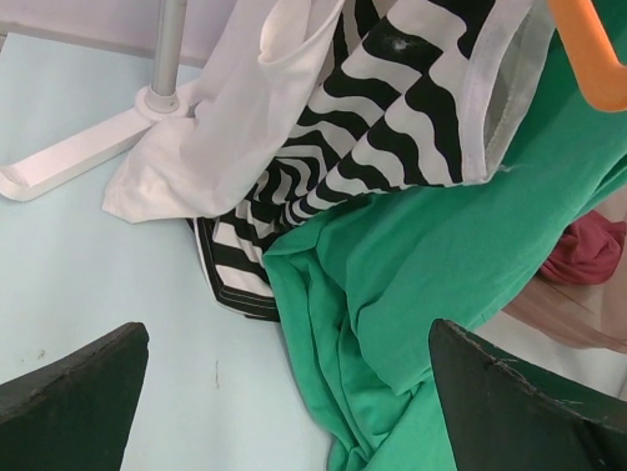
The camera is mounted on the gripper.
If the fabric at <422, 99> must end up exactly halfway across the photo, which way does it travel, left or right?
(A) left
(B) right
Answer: (A) left
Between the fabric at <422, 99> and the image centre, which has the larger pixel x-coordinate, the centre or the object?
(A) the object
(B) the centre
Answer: (A) the object
